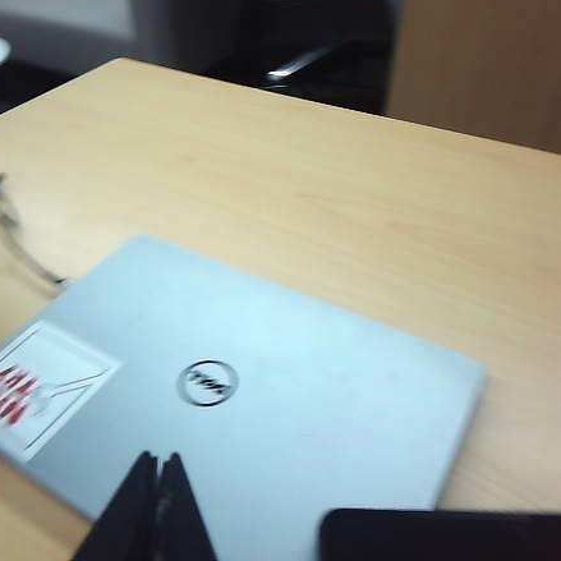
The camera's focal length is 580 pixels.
The side offset from the fingertips to the phone at <464, 536> works out to 14 cm to the right.
Along the tool axis, the phone at <464, 536> sits beyond the tool tip by 13 cm.
Seen from the hand camera, aiming at the phone at <464, 536> calls for a shift down.
